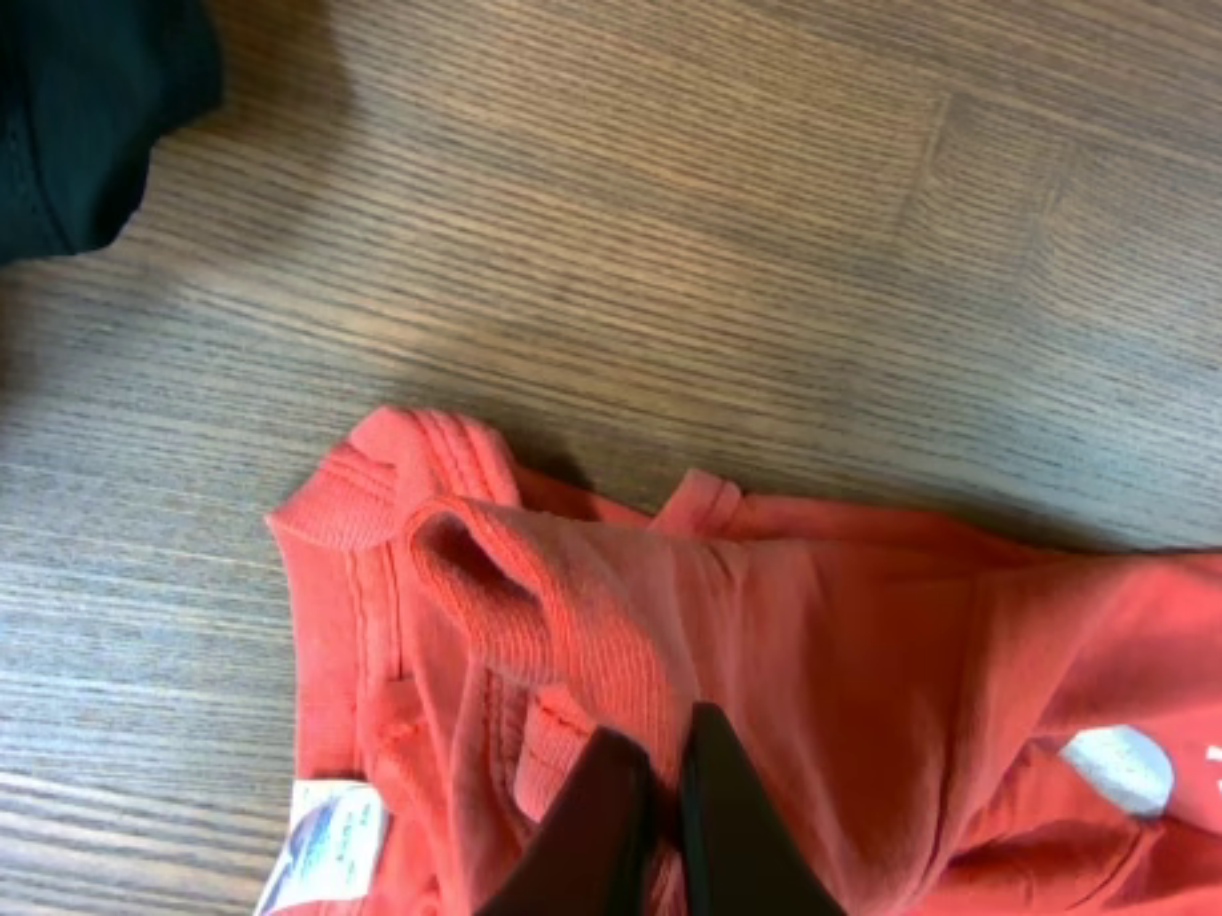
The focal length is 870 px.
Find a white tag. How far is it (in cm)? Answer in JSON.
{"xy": [326, 866], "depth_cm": 21.4}
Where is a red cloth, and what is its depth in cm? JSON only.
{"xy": [946, 672], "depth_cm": 22.4}
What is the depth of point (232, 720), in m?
0.21
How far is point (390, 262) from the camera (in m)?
0.20
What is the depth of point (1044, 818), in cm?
24.6
